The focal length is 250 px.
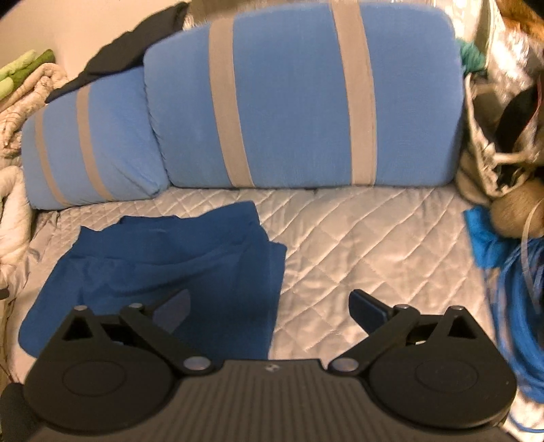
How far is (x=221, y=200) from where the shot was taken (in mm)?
470

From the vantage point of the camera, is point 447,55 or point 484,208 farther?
point 484,208

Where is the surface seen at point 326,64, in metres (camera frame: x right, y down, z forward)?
(0.081, -0.241, 0.306)

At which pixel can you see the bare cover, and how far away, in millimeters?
(357, 245), 336 millimeters

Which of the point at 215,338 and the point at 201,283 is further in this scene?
the point at 201,283

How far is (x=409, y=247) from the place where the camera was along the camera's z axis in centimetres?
31.9

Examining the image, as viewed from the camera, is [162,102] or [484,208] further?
[162,102]

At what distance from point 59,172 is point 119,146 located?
0.791 feet

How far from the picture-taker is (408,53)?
0.865 ft

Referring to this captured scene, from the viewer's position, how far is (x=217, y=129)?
0.398 meters

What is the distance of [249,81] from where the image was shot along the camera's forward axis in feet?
1.128

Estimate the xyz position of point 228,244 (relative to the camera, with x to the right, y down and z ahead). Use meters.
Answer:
(-0.062, 0.020, 0.385)

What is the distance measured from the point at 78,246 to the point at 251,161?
419 millimetres

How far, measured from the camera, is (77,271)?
39.3cm

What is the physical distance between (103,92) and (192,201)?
1.083ft

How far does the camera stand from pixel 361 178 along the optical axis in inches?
15.62

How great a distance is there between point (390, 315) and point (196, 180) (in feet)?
1.479

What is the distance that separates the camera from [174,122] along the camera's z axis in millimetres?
410

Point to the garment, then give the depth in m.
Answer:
(163,265), 0.386 m
